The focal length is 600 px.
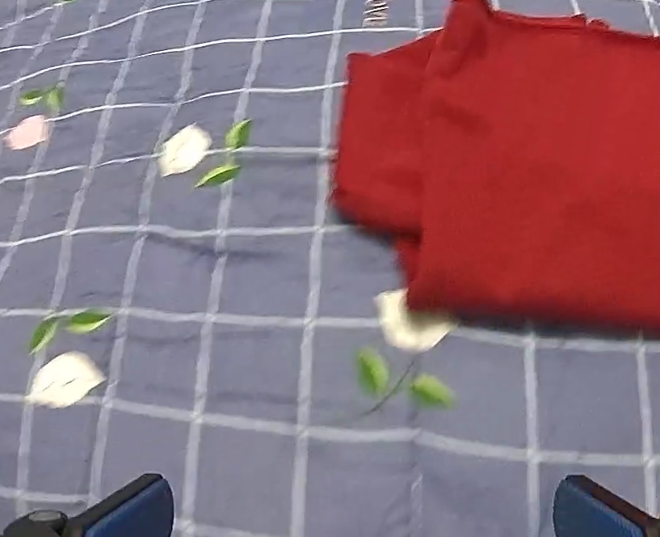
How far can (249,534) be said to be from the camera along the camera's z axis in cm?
33.3

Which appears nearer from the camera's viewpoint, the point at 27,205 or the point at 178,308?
the point at 178,308

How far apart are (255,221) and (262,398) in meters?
0.129

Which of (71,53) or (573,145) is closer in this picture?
(573,145)

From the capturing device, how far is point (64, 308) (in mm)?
434

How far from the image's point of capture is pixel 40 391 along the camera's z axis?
403mm

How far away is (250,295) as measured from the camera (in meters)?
0.402

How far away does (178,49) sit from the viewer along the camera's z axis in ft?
1.773

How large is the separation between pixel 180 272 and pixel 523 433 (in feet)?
0.849

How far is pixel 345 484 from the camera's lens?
1.096 ft

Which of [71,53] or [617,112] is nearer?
[617,112]

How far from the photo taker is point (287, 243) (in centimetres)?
41.3

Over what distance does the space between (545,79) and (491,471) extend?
29.1 centimetres

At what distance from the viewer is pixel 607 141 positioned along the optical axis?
15.19 inches

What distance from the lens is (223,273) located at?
0.415 meters

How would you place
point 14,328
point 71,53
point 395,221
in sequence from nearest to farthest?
point 395,221
point 14,328
point 71,53

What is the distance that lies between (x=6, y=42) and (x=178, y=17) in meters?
0.259

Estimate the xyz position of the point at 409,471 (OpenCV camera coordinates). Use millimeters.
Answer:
(45, 116, 330)

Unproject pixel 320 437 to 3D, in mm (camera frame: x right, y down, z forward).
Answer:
(-6, 101, 350)

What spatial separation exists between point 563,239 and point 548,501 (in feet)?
0.531

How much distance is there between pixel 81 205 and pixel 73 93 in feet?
0.500

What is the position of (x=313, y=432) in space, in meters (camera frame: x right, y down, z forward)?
(-0.011, 0.098, 0.352)

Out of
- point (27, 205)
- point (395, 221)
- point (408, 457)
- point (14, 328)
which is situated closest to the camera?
point (408, 457)
